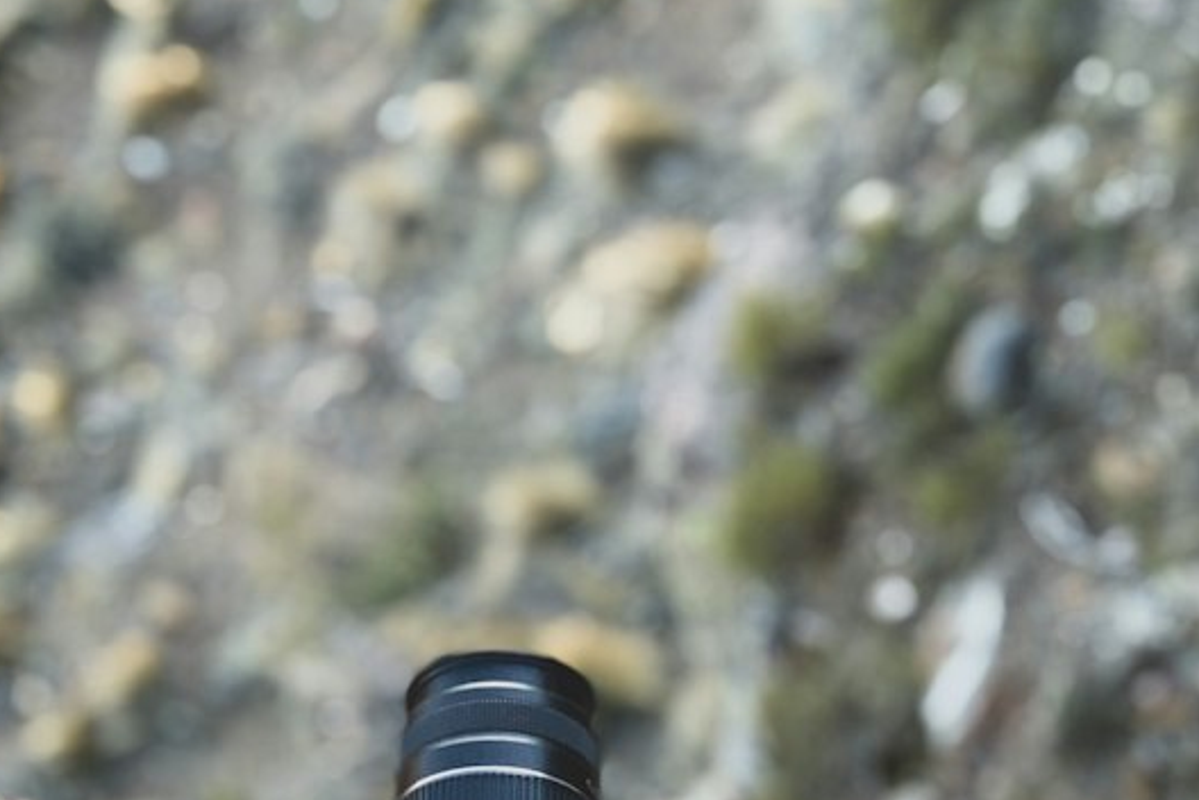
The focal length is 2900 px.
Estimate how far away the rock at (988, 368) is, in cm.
637.5
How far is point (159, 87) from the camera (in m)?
9.09
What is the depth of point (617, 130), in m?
7.98
